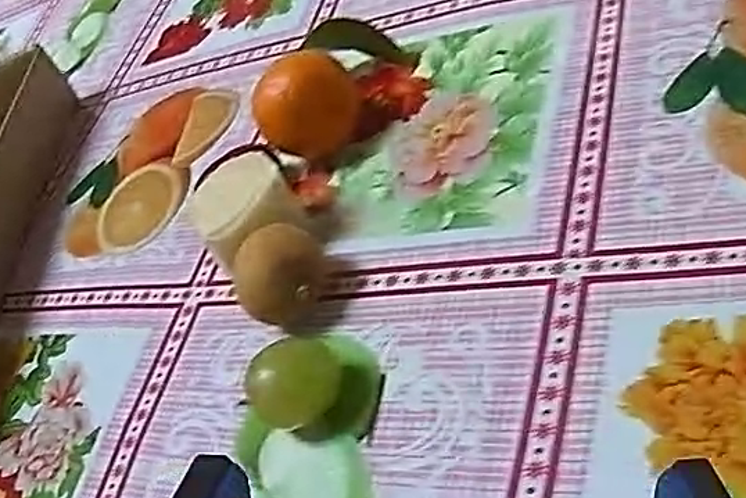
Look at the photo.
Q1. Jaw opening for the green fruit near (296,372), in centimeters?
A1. 2.4 cm

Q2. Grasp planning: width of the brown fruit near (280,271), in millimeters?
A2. 25 mm

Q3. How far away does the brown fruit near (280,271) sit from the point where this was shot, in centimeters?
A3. 22.2 cm

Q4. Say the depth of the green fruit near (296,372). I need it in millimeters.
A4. 200 mm

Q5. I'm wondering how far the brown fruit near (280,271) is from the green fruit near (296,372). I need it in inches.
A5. 1.3 in

